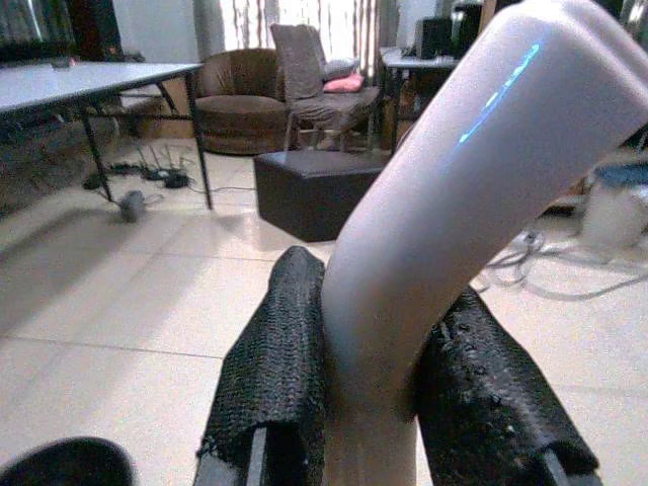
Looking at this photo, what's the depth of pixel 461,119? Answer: It's about 0.060 meters away.
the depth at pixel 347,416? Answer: I'd say 0.074 meters.
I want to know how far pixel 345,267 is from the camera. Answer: Roughly 0.067 meters.
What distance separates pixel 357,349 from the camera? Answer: Around 0.067 meters.
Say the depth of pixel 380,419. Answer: The camera is 0.073 meters from pixel 380,419.
